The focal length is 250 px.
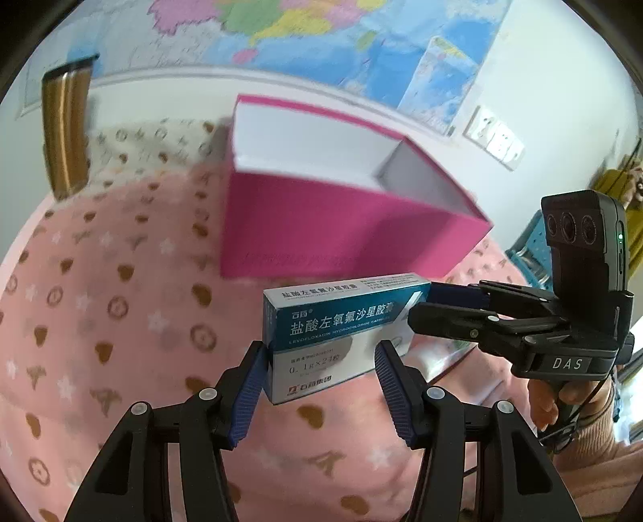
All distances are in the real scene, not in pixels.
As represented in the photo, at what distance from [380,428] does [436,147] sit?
0.502 metres

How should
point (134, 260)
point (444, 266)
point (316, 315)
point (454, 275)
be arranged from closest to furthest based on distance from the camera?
point (316, 315), point (134, 260), point (444, 266), point (454, 275)

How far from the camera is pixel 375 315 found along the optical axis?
0.132 m

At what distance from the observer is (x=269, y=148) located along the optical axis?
13.14 inches

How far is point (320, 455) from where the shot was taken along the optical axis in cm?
13.2

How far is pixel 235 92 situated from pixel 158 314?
33.5 cm

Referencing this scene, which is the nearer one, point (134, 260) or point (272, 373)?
point (272, 373)

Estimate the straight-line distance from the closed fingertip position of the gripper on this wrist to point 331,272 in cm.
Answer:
11.1

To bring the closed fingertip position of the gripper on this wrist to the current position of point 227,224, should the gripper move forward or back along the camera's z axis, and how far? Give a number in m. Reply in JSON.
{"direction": "forward", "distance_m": 0.025}

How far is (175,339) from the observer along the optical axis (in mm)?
150

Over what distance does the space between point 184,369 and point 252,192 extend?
0.405 ft

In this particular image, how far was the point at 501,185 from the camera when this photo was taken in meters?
0.513

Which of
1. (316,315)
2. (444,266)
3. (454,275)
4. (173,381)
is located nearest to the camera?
(316,315)

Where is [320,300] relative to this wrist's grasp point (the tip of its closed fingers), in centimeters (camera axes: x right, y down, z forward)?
(0.0, -2.7, -2.0)

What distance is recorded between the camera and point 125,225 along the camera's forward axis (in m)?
0.192

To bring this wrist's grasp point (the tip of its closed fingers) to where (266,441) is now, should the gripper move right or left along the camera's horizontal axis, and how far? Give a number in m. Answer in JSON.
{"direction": "left", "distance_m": 0.035}

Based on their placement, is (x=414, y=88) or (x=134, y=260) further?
(x=414, y=88)

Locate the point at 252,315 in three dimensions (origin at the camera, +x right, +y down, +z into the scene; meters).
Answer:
(-0.055, 0.026, 0.187)

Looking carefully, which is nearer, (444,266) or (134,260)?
(134,260)

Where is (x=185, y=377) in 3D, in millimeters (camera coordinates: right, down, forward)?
(-90, 63, 137)

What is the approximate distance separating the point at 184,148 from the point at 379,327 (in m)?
0.348

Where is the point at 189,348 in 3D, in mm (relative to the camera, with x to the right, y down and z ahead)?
(-93, 47, 150)

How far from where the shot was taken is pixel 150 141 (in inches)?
9.98

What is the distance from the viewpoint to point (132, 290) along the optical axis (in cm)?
15.7

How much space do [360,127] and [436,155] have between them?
204mm

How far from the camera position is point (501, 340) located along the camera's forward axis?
103 millimetres

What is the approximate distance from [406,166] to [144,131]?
1.388ft
